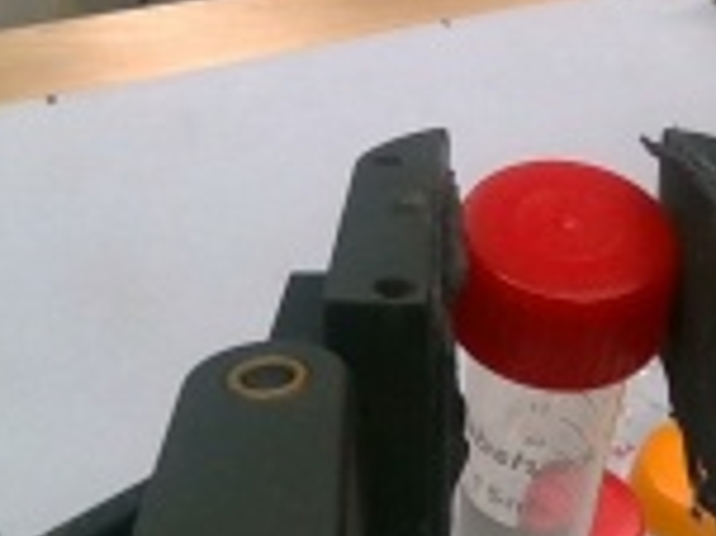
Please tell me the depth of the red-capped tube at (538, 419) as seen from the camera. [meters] Roughly 0.107 m
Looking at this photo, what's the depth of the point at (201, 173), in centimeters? Roughly 43.2 cm
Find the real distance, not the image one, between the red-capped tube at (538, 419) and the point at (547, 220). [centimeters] Roughly 2.1 cm
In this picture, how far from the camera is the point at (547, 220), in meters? Roughly 0.108 m
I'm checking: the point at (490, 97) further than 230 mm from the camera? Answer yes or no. Yes
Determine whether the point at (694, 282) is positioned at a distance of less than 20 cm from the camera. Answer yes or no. Yes
